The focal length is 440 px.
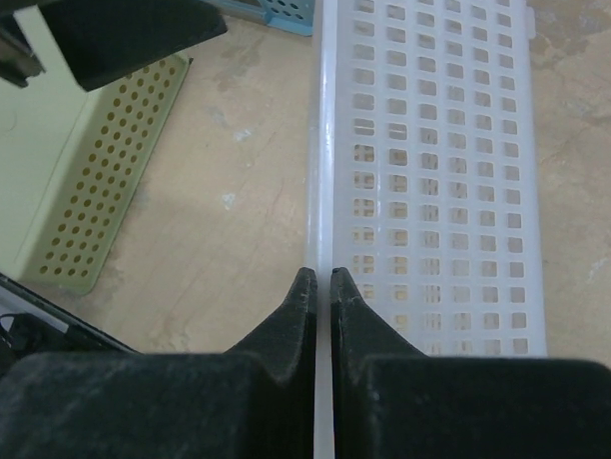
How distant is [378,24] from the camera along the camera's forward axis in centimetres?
17.5

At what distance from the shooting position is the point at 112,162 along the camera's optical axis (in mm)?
454

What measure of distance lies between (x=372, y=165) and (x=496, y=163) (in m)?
0.059

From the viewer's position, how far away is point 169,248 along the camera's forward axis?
1.520 ft

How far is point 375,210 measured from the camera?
167mm

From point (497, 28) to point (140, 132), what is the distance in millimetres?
381

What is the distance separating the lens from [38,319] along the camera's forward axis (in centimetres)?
49.6

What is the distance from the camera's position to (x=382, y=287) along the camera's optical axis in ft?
0.547

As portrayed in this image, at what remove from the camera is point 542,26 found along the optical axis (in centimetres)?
36.6

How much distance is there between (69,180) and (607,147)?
1.561 ft

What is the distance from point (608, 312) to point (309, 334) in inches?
12.97

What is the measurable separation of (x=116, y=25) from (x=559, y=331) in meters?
0.358

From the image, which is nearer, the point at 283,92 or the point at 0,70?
the point at 0,70

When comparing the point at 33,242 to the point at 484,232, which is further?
the point at 33,242

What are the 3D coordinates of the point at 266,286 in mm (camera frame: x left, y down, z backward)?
(37, 55, -419)

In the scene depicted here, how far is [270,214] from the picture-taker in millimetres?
429

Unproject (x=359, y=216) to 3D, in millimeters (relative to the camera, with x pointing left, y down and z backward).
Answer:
(-21, -5, -168)

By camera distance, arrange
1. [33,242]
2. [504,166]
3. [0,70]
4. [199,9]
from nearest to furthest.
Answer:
[0,70], [504,166], [199,9], [33,242]

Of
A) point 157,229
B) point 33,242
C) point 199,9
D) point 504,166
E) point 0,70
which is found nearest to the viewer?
point 0,70

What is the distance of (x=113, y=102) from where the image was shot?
0.430 m

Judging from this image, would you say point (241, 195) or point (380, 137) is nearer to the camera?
point (380, 137)

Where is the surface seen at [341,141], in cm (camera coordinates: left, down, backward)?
(-1.4, -3.3, -16.1)

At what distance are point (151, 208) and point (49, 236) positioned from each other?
0.324 ft
